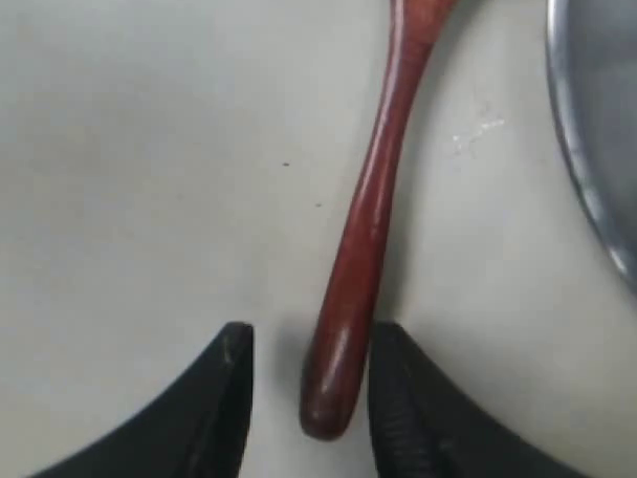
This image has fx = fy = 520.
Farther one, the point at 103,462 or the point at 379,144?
point at 379,144

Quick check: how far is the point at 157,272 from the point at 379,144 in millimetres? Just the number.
67

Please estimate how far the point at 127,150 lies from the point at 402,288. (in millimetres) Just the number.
80

